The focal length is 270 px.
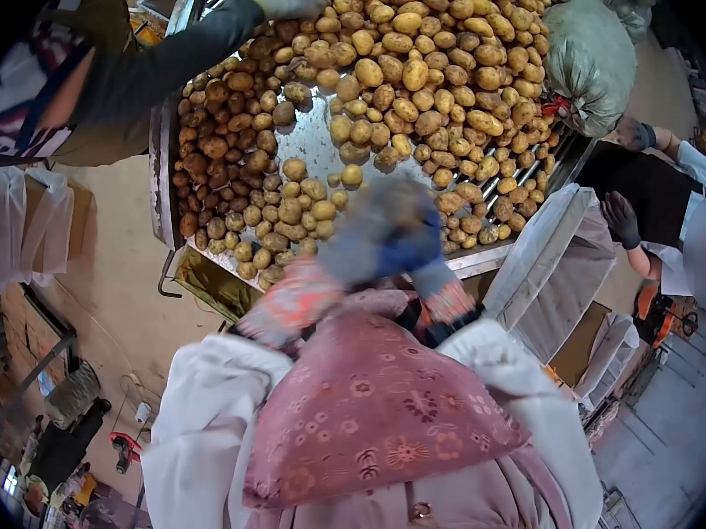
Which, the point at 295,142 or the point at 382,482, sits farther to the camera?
the point at 295,142

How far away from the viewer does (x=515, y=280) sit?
54.8 cm

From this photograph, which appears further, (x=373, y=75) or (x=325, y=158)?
(x=325, y=158)

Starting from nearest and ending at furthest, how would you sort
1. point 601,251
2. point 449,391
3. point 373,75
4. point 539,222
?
point 449,391 → point 373,75 → point 539,222 → point 601,251

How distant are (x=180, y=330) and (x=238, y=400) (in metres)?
1.403

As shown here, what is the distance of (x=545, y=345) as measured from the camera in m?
0.648

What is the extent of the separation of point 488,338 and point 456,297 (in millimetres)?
79

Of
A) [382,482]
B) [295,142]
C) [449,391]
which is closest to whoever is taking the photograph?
[382,482]

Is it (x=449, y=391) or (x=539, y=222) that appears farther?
(x=539, y=222)

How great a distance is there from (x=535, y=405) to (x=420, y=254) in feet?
0.807

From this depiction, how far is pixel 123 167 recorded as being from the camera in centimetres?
96.6

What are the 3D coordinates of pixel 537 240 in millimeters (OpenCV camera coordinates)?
(433, -63, 528)

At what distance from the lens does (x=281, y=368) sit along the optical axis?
0.302 metres

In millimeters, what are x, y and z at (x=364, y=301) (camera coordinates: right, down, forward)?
(20, 63, 465)

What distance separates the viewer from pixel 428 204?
0.369m

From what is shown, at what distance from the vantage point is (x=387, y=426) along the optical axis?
0.172 metres

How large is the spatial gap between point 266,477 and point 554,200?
2.435ft

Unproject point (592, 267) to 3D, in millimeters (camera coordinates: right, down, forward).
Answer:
(752, -4, 600)

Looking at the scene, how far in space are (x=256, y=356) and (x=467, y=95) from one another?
544 mm

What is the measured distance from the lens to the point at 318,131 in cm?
47.2

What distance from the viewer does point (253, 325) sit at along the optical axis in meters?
0.303

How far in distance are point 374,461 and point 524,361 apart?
0.867 ft

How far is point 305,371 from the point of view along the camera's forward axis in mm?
242
